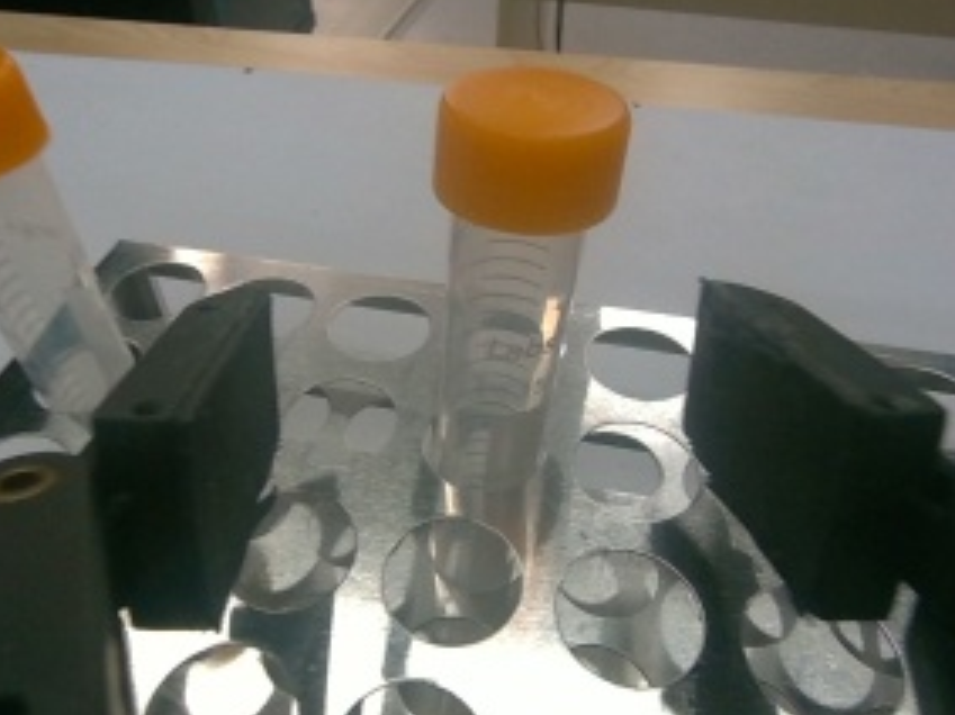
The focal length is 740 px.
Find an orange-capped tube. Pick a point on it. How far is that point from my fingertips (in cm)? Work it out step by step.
Where the fingertips would meet: pixel (489, 386), depth ≈ 11.2 cm
Orange-capped tube: pixel (534, 123), depth ≈ 7.7 cm
Ahead = object depth − fingertip depth = 7.7 − 11.2 = -3.5 cm
Right of the fingertips ≈ 0.2 cm
Down from the fingertips ≈ -3.0 cm
Distance = √(ahead² + right² + down²) = √((-3.5)² + 0.2² + (-3.0)²) = 4.6 cm
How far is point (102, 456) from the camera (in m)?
0.070
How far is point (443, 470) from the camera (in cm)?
9.8
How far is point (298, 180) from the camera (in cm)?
31.1
